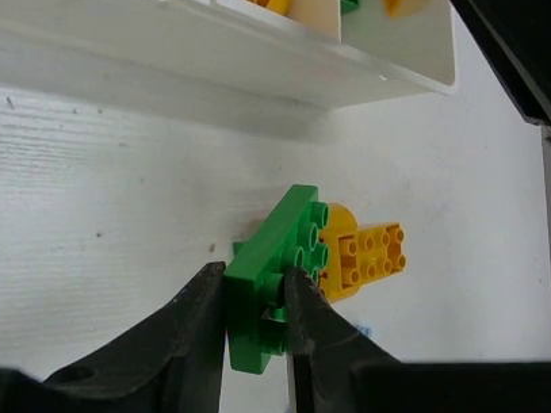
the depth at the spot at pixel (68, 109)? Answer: Depth: 10.2 inches.
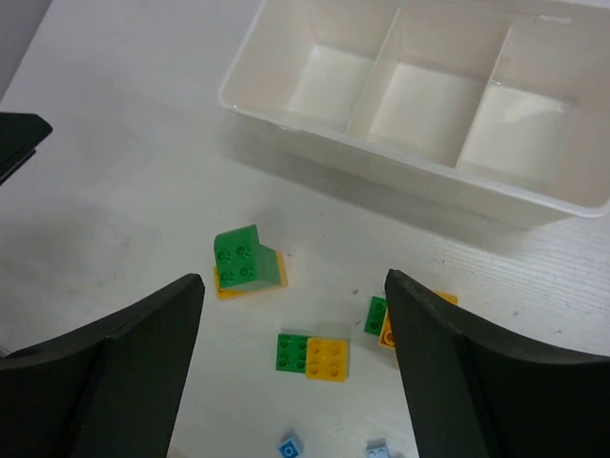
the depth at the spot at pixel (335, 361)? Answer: Depth: 11.8 inches.
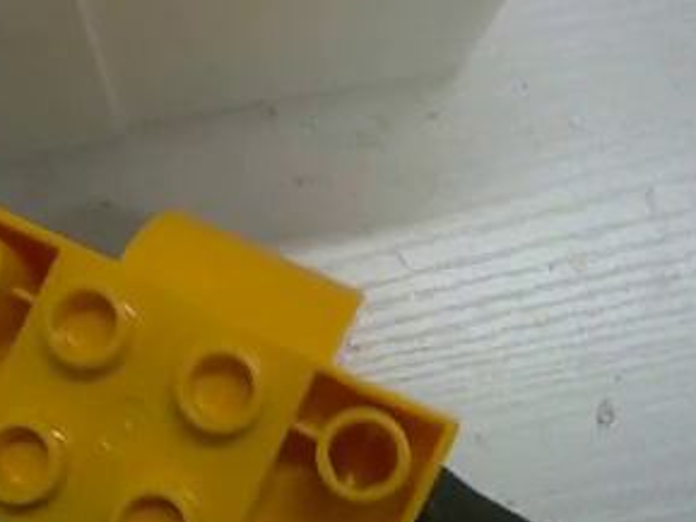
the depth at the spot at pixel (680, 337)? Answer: Depth: 7.0 inches.
